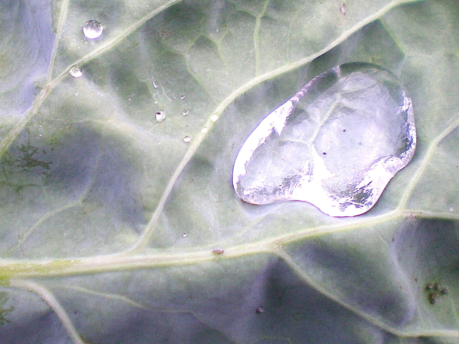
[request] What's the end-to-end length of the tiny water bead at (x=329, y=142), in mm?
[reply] 24 millimeters
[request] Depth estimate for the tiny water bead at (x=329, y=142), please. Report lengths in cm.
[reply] 9.4 centimeters
